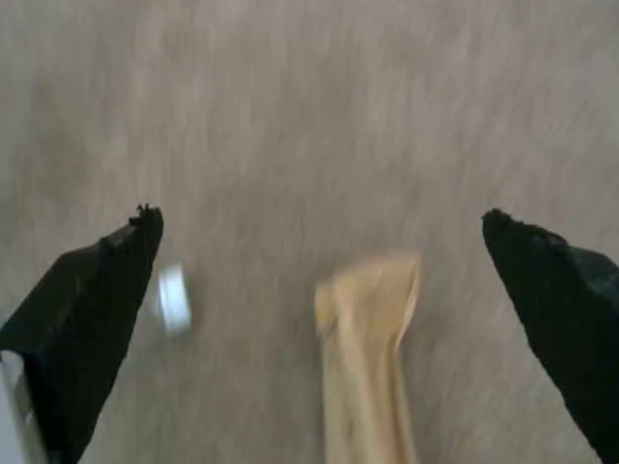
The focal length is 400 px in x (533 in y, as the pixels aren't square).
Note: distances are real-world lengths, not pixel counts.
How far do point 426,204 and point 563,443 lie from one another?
0.531 ft

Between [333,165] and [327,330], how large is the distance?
11.4 centimetres

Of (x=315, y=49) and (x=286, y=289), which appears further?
(x=315, y=49)

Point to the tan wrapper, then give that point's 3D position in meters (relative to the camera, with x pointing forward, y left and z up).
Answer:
(370, 362), at (0.250, -0.038, -0.061)

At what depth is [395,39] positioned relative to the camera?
0.391m

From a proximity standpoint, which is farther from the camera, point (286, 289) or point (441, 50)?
point (441, 50)

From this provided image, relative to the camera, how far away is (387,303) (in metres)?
0.273

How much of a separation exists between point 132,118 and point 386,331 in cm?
27.1

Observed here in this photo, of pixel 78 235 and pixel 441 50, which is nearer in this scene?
pixel 78 235

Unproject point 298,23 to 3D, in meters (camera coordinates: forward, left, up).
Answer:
(0.397, 0.012, 0.159)

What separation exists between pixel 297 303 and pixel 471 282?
0.140 metres

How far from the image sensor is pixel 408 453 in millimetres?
247

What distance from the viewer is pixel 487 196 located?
0.342 metres

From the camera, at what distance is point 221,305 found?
1.025 feet

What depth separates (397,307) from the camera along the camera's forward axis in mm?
277

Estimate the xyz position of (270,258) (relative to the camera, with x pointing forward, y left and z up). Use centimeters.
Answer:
(32.4, 3.2, -1.6)

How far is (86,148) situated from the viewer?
354 mm

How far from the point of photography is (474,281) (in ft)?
1.051
